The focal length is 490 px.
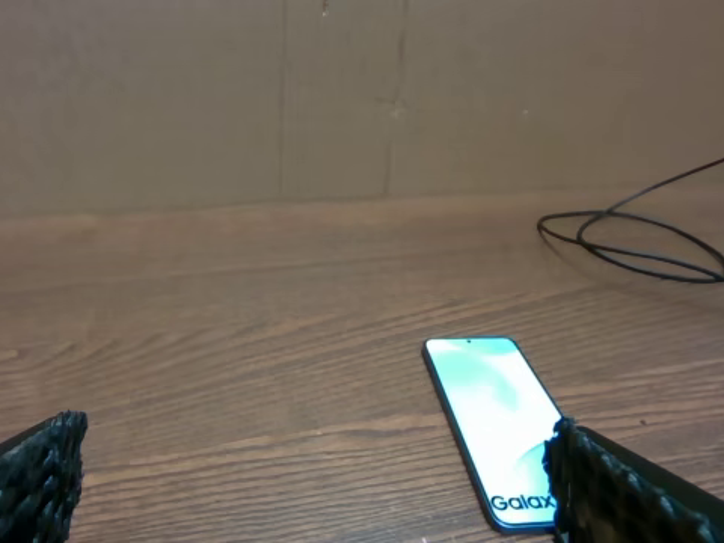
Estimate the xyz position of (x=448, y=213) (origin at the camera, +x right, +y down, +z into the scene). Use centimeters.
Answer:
(11.0, -7.5, 64.2)

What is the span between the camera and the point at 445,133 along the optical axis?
66.3 centimetres

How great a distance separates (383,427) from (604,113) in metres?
0.624

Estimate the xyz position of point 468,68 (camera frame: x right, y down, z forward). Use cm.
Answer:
(13.3, -25.7, 63.1)

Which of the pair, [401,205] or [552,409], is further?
[401,205]

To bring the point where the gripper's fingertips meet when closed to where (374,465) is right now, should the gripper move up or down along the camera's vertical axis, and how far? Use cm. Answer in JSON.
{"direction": "down", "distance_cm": 8.1}

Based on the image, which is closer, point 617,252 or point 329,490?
point 329,490

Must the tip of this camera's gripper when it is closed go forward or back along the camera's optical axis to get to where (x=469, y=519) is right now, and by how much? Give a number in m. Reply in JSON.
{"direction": "forward", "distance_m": 0.175}

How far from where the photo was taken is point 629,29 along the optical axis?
68.2 centimetres

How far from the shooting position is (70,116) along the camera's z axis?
1.651 feet

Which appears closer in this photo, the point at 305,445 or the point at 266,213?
the point at 305,445

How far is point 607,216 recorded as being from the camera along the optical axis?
2.244 feet

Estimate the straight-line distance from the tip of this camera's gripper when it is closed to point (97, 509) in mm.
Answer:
220

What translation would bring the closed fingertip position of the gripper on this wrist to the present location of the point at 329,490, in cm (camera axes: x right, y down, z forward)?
(-1.0, 8.9, 17.9)

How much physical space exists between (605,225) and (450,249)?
9.53 inches

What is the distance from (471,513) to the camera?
27.3cm

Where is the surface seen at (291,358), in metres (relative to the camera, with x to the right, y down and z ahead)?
(-0.054, 0.066, 0.368)

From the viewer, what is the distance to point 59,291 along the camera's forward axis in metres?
0.410

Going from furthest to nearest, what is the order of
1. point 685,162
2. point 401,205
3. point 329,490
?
point 685,162 > point 401,205 > point 329,490

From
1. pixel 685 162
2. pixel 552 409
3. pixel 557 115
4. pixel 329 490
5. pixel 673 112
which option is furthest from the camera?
pixel 685 162

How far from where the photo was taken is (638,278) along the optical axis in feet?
1.754

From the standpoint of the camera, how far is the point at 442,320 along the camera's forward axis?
0.431 metres

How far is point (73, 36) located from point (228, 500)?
0.474 m

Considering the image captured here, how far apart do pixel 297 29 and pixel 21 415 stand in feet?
1.519

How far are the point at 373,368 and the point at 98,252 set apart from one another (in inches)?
12.09

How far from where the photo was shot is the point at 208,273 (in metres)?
0.460

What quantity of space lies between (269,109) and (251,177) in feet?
0.279
